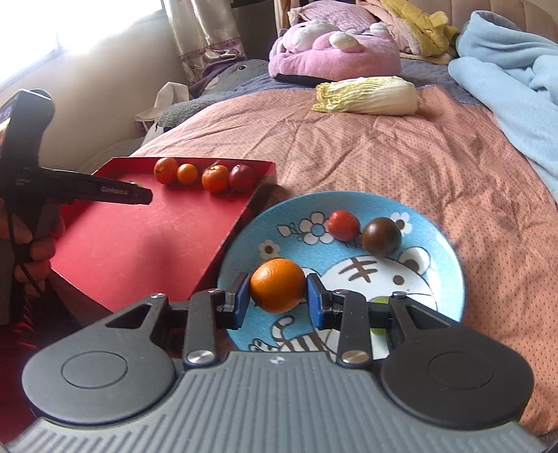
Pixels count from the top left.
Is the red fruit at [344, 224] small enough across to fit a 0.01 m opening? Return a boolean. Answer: false
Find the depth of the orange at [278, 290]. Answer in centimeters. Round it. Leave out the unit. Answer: 12
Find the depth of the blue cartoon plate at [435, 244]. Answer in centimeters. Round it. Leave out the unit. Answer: 21
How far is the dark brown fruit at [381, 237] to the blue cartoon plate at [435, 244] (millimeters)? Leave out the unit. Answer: 55
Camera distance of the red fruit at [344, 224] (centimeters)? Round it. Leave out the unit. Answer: 24
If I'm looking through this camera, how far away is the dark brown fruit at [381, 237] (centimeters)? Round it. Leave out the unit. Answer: 22
